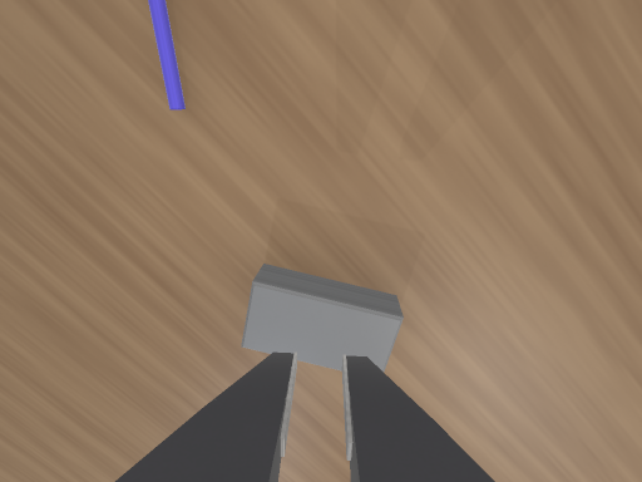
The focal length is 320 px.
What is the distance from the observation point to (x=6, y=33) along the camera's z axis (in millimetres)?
113

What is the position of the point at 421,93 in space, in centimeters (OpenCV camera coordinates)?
(3.4, -5.0, 10.9)

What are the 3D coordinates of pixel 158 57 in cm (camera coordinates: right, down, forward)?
(-5.6, -6.4, 11.2)

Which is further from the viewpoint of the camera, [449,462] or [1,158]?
[1,158]

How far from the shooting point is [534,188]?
4.58 inches

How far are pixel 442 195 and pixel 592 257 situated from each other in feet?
0.207

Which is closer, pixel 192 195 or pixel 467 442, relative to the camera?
pixel 192 195

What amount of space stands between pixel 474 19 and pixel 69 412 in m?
0.248

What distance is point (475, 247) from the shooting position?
0.125m

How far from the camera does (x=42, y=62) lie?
115mm

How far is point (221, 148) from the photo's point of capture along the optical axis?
12.0cm

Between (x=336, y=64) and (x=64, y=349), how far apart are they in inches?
6.94

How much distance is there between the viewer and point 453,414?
0.493ft

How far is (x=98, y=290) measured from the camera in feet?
0.469

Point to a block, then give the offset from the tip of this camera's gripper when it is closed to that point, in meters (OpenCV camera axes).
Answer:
[320,318], offset (0.000, -0.008, 0.019)

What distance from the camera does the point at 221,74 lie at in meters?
0.112

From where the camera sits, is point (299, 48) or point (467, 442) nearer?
point (299, 48)

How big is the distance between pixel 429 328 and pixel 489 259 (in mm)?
38
